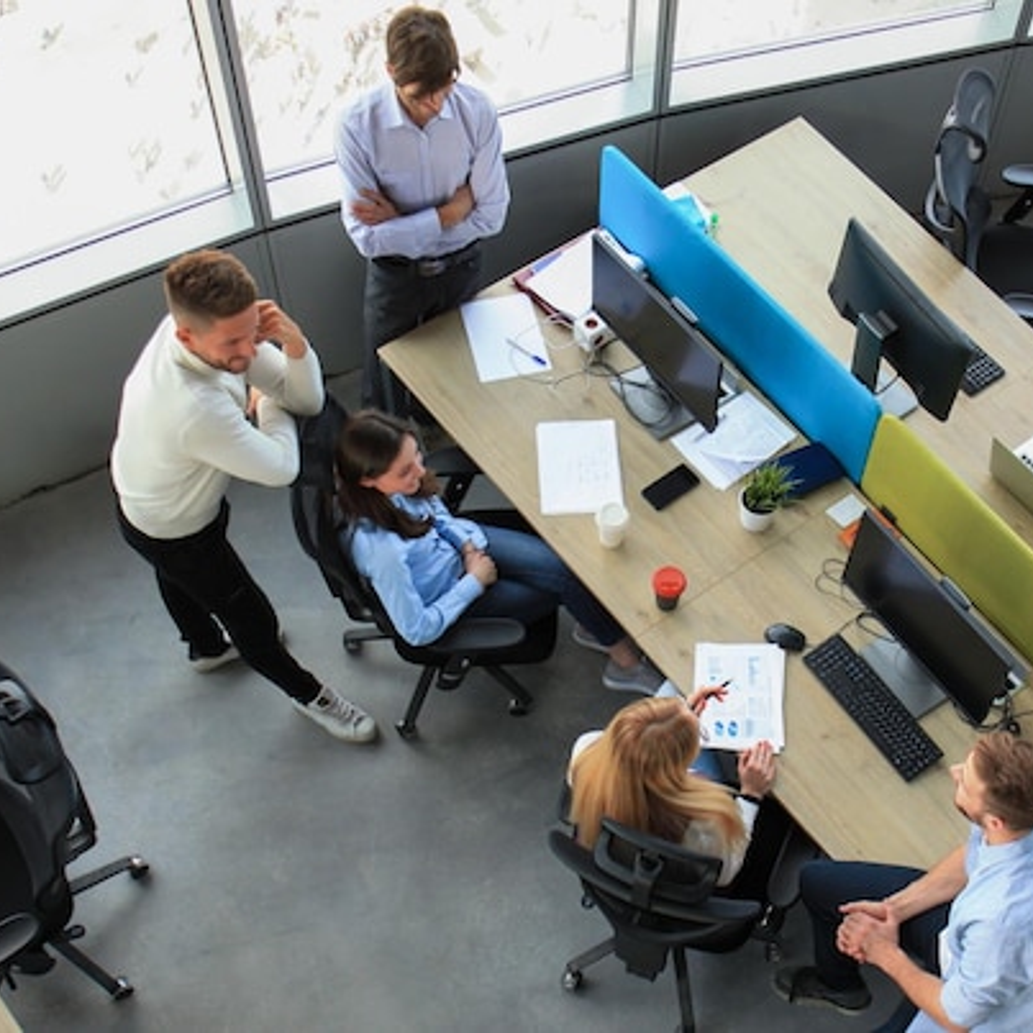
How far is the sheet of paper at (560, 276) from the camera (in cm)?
433.2
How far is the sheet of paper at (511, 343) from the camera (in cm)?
421.5
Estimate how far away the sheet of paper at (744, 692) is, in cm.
353.1
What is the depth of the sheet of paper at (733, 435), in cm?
400.8
